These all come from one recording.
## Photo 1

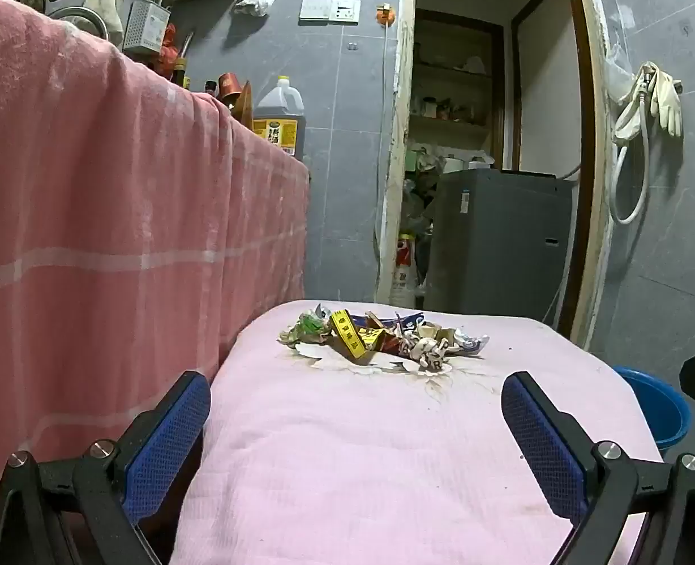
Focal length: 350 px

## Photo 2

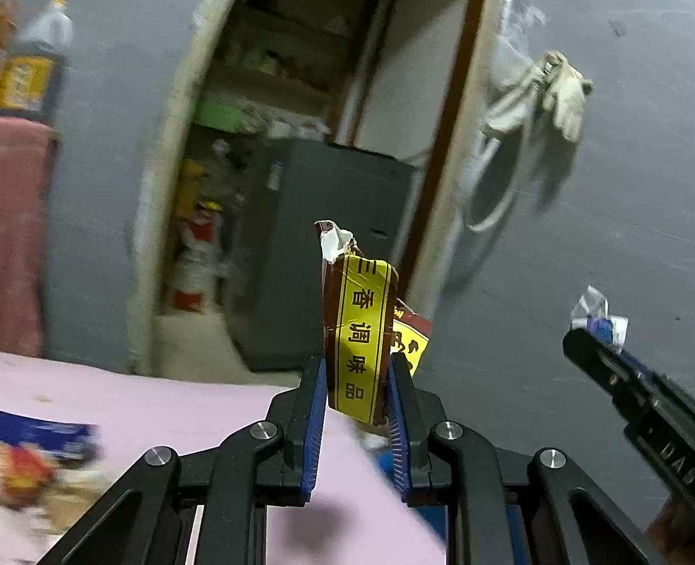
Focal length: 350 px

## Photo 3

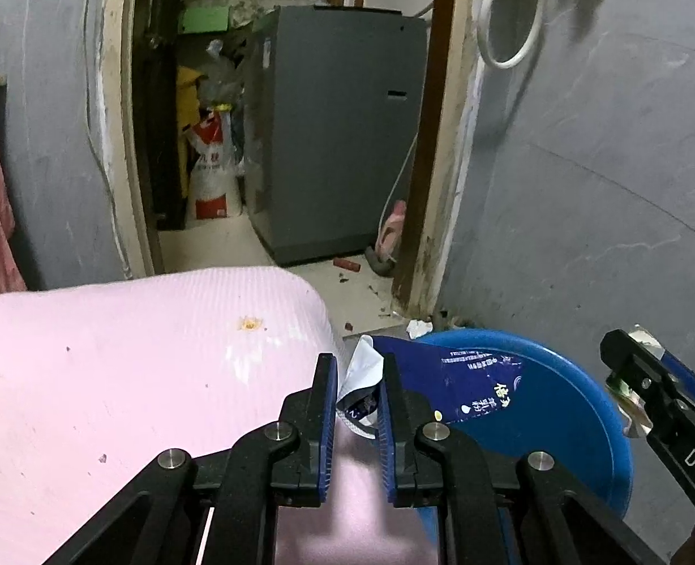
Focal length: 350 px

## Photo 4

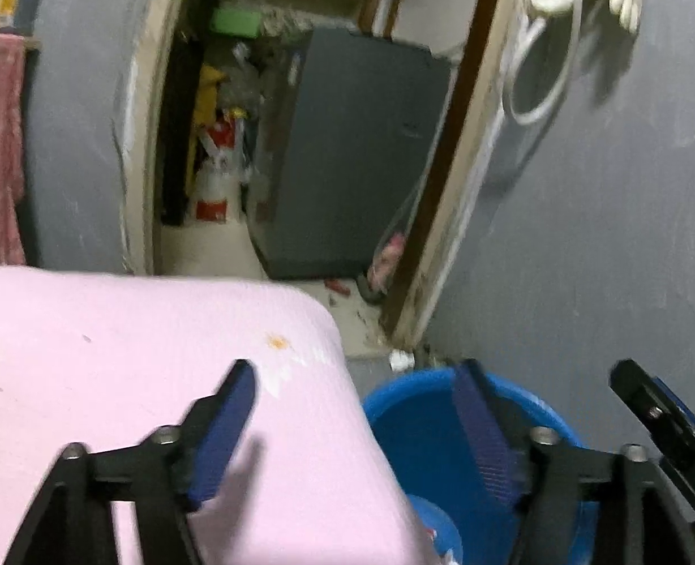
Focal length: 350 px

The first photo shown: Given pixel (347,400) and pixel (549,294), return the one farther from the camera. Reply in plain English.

Pixel (549,294).

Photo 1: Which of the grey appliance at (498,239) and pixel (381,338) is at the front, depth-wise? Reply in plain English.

It looks like pixel (381,338) is nearer.

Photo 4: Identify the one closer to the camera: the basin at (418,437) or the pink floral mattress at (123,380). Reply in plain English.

It looks like the pink floral mattress is nearer.

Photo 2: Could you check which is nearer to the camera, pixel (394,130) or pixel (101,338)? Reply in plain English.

Closer: pixel (101,338)

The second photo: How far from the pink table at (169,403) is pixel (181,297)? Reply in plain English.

It comes to 54.0 inches.

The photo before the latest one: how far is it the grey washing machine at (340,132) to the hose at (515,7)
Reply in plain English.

It comes to 24.9 inches.

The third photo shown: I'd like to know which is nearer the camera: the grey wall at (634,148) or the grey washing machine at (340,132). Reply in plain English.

The closer one is the grey wall.

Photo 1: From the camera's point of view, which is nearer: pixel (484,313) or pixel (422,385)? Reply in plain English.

Pixel (422,385) is closer.

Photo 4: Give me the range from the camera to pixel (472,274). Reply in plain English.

36.2 inches.

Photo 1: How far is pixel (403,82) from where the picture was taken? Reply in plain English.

The camera is 33.4 inches from pixel (403,82).

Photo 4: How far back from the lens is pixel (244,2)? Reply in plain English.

Close to 50.3 inches.

